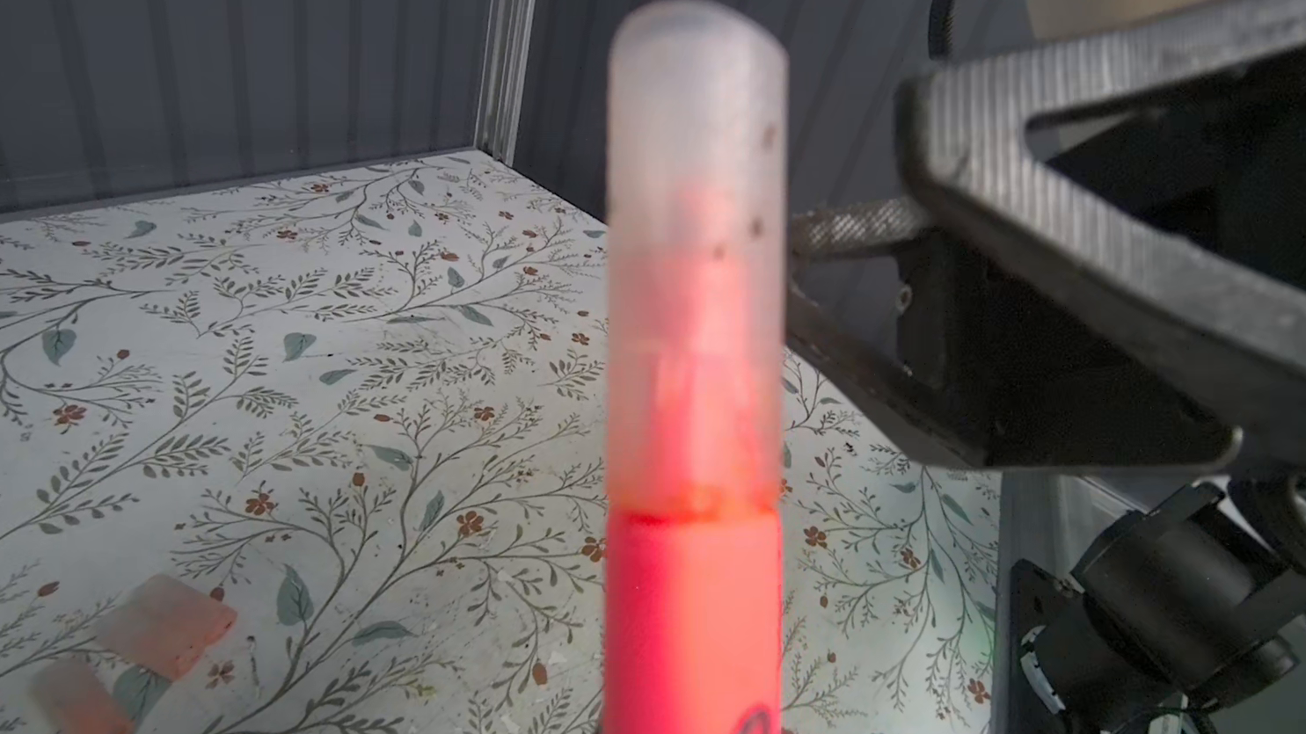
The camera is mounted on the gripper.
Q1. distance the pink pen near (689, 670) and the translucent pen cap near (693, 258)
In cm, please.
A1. Around 3 cm

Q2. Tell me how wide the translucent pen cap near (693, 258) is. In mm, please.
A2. Around 16 mm

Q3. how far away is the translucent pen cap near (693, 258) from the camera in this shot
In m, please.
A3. Around 0.05 m

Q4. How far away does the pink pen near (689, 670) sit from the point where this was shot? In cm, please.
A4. Around 5 cm

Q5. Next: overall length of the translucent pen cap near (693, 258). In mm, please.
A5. Around 42 mm

